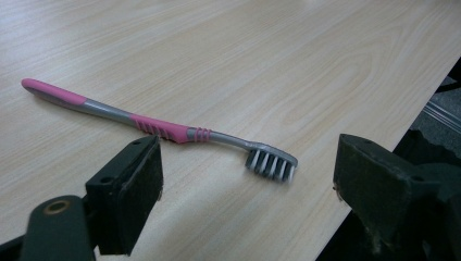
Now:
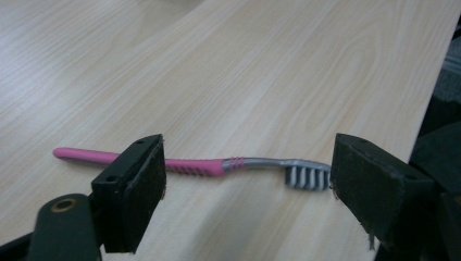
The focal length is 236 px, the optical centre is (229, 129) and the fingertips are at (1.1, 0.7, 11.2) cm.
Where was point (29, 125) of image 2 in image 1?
[8, 54]
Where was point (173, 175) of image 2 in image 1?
[138, 133]
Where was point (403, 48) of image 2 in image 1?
[399, 72]
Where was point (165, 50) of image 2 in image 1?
[167, 20]
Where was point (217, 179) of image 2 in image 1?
[180, 147]
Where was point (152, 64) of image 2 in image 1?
[150, 29]
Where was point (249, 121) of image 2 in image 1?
[229, 100]
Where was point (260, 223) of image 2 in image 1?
[209, 199]
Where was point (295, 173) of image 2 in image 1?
[257, 157]
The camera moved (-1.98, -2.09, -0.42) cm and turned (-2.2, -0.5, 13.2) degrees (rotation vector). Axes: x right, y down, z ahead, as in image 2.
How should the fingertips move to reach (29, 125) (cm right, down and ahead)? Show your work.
Match in image 1: (8, 54)
Lens distortion: small
With the camera's turn undone = (8, 54) rotated by (2.2, 0.5, -13.2) degrees = (-2, 97)
Parallax in x = -2 − 29 = -31 px
Pixels from centre = -2 − 229 = -231 px
Depth = (focal length × move right − pixels from centre × move ahead) / parallax = (236 × (-1.98) − (-231) × (-0.42)) / (-31) = (-467.28 − 97.02) / (-31) = -564.3 / (-31) = 18.2 cm
Right of the camera ≈ -15.6 cm
Down from the camera ≈ -0.3 cm
From the fingertips = (right, down, depth) − fingertips = (-15.6, -0.3, 18.2) − (1.1, 0.7, 11.2) = (-16.7, -1.0, 7.0) cm
Between the fingers? no
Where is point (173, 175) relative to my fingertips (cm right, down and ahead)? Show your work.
Match in image 1: (138, 133)
Lens distortion: small
With the camera's turn undone = (138, 133) rotated by (2.2, 0.5, -13.2) degrees = (143, 144)
Parallax in y = 144 − 175 = -31 px
Pixels from centre = 144 − 129 = 15 px
Depth = (focal length × move down − pixels from centre × move ahead) / parallax = (236 × (-2.09) − 15 × (-0.42)) / (-31) = (-493.24 − (-6.3)) / (-31) = -486.94 / (-31) = 15.7 cm
Right of the camera = (x − centre x) × depth / focal length = (173 − 229) × 15.7 / 236 = -3.7 cm
Down from the camera = (y − centre y) × depth / focal length = (175 − 129) × 15.7 / 236 = 3.1 cm
From the fingertips = (right, down, depth) − fingertips = (-3.7, 3.1, 15.7) − (1.1, 0.7, 11.2) = (-4.8, 2.4, 4.5) cm
Between the fingers? no
